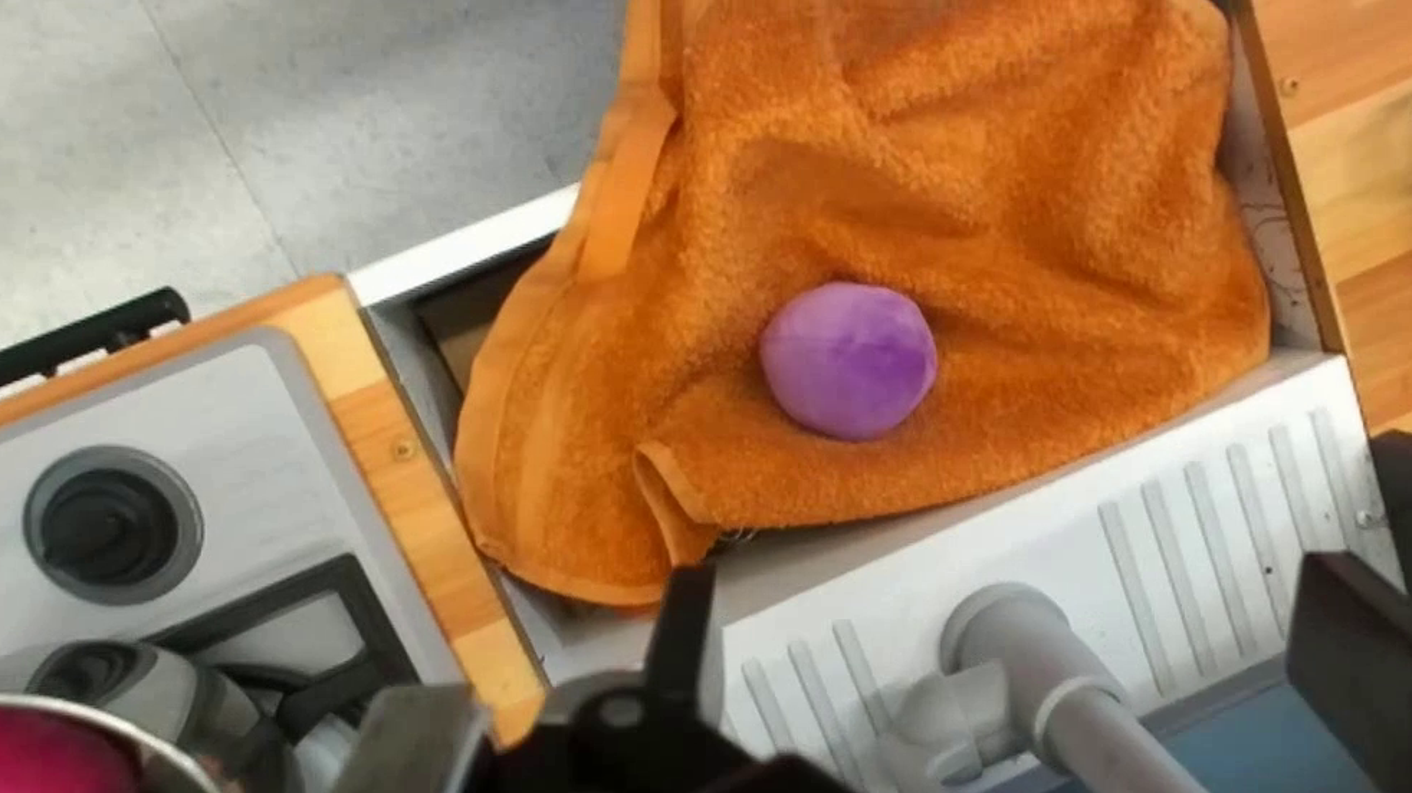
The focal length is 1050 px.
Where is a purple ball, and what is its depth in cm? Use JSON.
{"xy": [853, 358], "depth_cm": 39.0}
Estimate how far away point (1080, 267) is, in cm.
39.5
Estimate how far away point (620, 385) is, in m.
0.393
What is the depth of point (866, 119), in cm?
36.0
